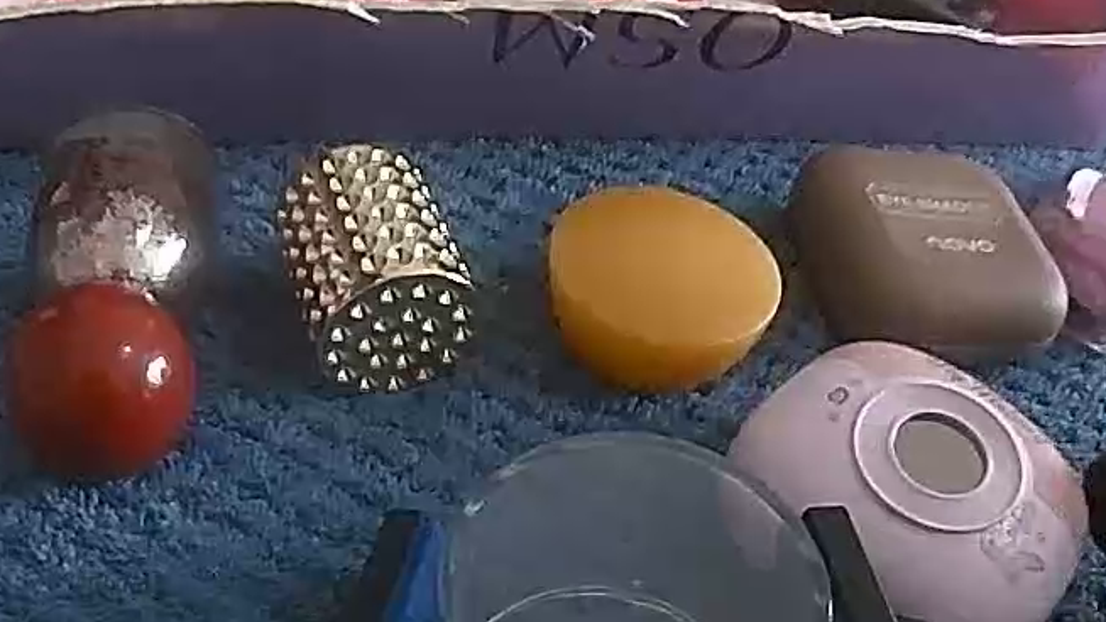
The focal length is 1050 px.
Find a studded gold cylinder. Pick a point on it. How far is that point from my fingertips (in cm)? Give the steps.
Where the fingertips would meet: pixel (607, 544), depth ≈ 13.1 cm
Studded gold cylinder: pixel (379, 281), depth ≈ 14.2 cm
Ahead = object depth − fingertip depth = 14.2 − 13.1 = 1.1 cm
Right of the fingertips ≈ -3.1 cm
Down from the fingertips ≈ -3.4 cm
Total distance = √(ahead² + right² + down²) = √(1.1² + (-3.1)² + (-3.4)²) = 4.7 cm
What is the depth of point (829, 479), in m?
0.131
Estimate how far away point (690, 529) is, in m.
0.104
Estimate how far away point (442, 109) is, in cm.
19.2
